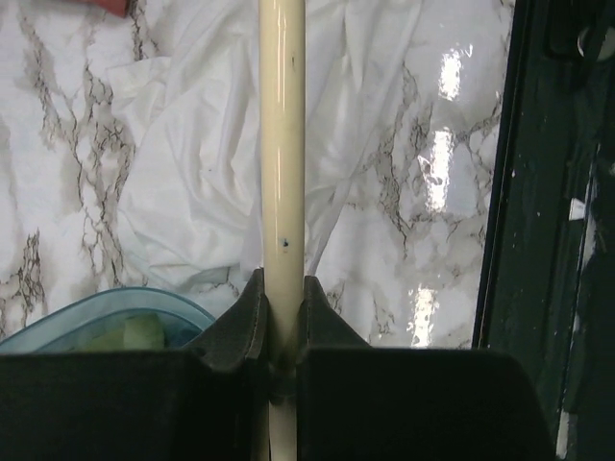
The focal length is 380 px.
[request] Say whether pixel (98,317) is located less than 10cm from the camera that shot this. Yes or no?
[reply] no
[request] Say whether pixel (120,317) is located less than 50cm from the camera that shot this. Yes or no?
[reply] yes
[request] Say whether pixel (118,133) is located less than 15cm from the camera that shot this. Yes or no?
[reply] no
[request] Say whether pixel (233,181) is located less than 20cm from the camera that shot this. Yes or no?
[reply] no
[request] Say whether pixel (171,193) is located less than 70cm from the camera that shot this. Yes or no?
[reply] yes
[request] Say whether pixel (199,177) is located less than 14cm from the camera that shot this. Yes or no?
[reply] no
